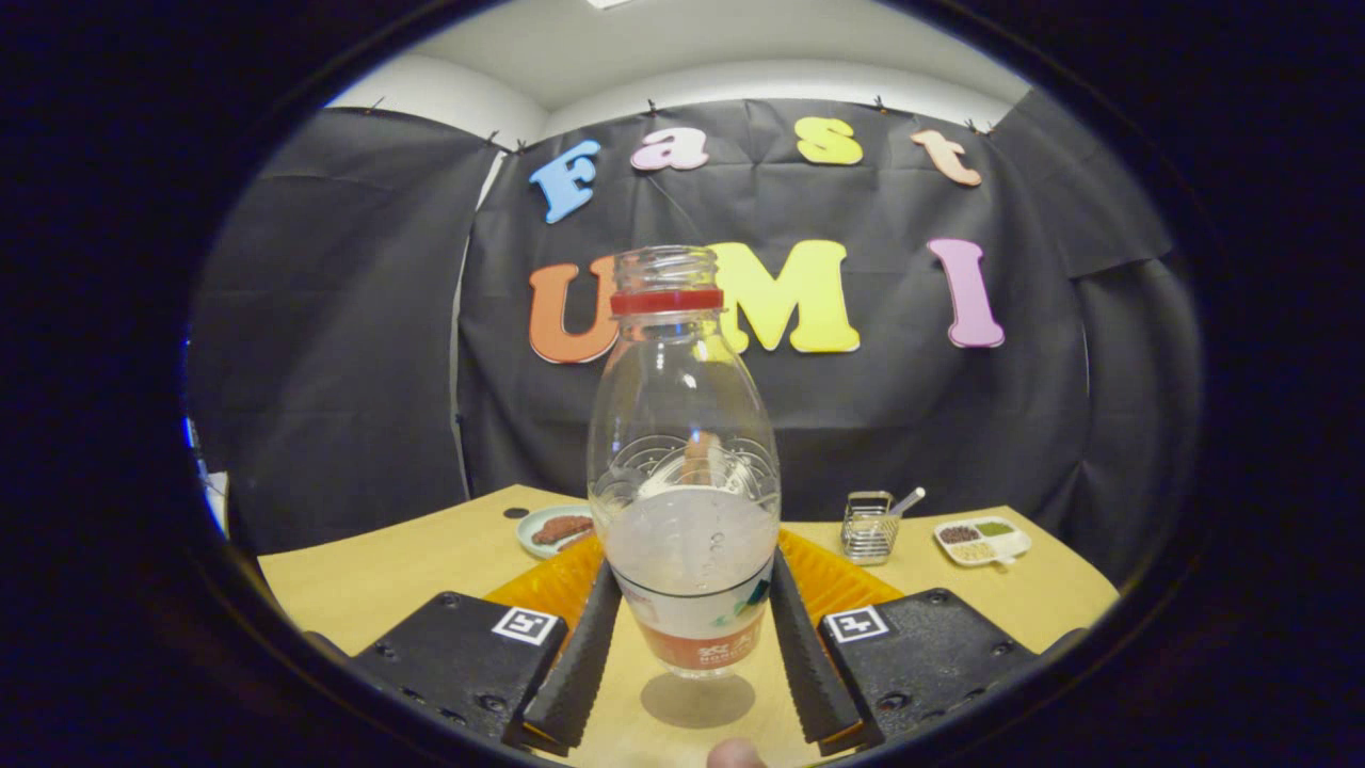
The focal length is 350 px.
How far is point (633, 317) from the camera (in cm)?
9.1
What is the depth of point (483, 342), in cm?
88.9
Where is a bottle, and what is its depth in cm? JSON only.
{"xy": [685, 486], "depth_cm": 9.0}
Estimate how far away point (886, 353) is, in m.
0.609
